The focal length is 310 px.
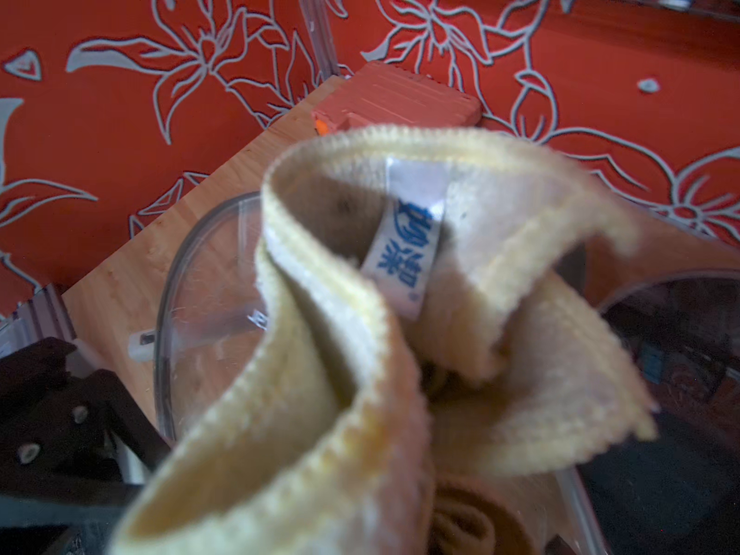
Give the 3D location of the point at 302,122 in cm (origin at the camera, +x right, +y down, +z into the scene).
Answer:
(-15.0, -32.1, 68.2)

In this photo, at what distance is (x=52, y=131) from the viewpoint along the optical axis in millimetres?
489

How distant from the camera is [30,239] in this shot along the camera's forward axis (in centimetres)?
54.1

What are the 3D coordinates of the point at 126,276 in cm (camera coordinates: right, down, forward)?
(-44.7, -0.2, 56.5)

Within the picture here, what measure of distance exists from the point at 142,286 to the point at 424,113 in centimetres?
56.9

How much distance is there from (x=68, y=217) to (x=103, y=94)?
219mm

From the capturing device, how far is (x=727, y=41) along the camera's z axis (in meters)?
0.300

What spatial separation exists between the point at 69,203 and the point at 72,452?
0.618 m

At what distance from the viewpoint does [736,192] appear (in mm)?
371

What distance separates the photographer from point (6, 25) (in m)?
0.405

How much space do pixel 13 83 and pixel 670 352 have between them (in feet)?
3.003

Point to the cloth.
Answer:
(366, 360)

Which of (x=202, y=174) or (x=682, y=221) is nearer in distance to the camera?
(x=682, y=221)

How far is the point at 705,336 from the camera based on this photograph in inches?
13.50

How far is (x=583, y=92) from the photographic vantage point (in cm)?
41.5

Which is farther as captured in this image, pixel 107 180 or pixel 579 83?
pixel 107 180

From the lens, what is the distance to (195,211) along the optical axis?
0.613m
